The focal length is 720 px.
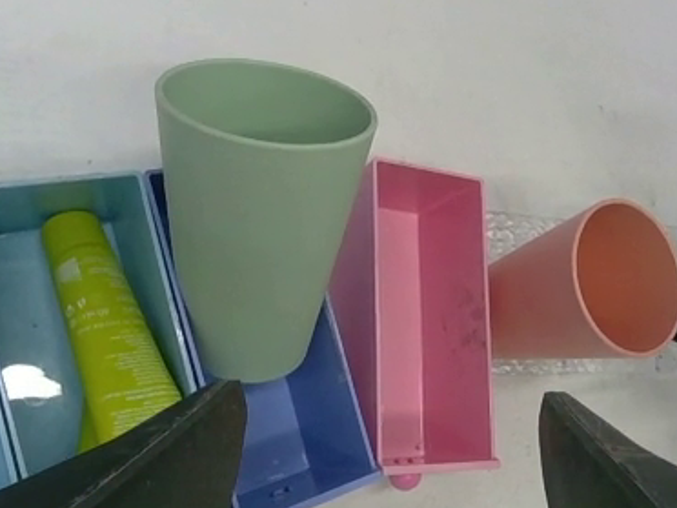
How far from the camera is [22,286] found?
0.36 m

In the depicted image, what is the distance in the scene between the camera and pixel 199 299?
0.31 meters

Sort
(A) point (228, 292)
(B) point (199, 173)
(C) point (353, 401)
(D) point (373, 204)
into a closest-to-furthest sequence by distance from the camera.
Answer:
(B) point (199, 173) → (A) point (228, 292) → (C) point (353, 401) → (D) point (373, 204)

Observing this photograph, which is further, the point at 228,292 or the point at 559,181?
the point at 559,181

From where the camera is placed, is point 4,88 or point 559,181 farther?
point 559,181

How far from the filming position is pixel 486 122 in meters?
0.53

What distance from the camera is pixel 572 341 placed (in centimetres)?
36.5

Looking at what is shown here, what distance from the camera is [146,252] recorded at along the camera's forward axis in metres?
0.33

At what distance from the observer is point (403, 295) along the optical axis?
45.3 centimetres

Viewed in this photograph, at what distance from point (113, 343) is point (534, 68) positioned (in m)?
0.40

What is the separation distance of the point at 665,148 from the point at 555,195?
0.491 ft

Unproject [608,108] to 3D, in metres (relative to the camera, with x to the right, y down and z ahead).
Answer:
(0.226, -0.122, 0.591)

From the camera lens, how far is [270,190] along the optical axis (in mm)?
269

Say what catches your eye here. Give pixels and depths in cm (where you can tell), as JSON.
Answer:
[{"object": "narrow pink box", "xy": [426, 315], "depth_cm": 44.7}, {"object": "green cup", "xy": [262, 224], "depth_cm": 27.9}, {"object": "lime-yellow toothpaste", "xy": [110, 323], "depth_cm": 32.0}, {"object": "peach cup", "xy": [590, 286]}]

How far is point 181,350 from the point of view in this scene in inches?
12.38

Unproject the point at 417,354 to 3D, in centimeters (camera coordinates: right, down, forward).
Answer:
(5.0, 6.3, 44.7)

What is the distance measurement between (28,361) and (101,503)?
29.0cm
